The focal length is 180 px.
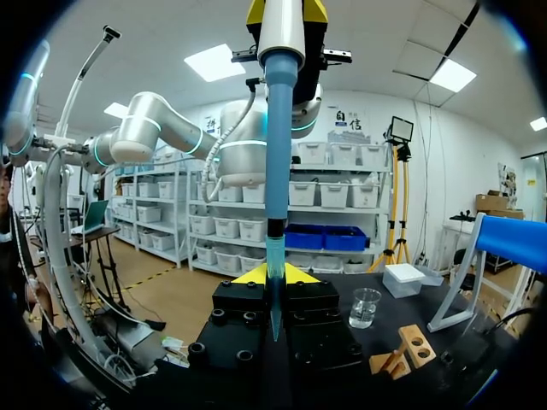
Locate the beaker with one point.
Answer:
(365,308)

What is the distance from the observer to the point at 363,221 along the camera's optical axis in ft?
6.94

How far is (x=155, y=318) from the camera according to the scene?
3.319 ft

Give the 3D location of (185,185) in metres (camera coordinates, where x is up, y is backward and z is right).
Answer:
(0.204, -2.466, -1.369)

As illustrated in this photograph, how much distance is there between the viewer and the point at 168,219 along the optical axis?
109.50 inches

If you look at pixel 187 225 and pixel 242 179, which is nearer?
pixel 242 179

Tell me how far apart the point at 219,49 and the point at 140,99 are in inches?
69.10

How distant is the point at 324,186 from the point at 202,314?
1.63 m

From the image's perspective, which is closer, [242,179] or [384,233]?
[242,179]

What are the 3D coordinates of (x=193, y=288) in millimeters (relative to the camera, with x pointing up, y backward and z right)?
(-992, -1681, -930)

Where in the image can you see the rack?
(410, 346)

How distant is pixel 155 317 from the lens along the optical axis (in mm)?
1024

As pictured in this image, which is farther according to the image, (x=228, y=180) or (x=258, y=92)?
(x=258, y=92)

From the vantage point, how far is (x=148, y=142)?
342 millimetres

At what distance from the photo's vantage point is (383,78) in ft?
5.41

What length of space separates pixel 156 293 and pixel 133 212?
5.755ft

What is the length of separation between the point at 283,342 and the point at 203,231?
1.99m

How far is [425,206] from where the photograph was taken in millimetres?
1863

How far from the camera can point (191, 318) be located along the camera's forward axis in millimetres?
1162
